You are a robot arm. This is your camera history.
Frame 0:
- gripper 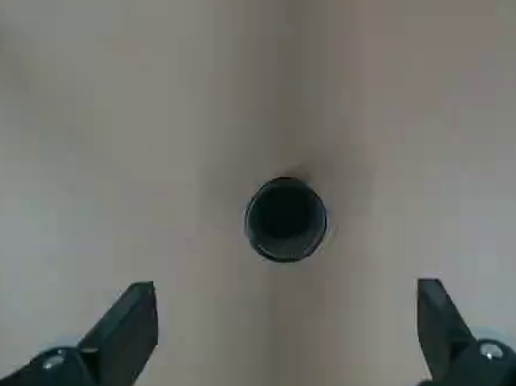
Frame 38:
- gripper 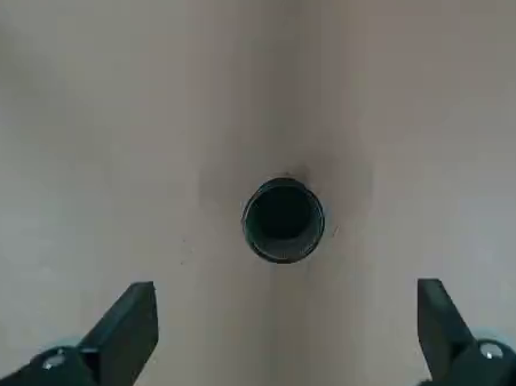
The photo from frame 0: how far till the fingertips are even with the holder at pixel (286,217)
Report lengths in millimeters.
roughly 390 millimetres
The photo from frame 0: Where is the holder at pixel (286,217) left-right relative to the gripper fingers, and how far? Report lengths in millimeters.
28 millimetres left
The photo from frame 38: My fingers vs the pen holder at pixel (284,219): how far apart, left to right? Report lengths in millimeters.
31 millimetres left
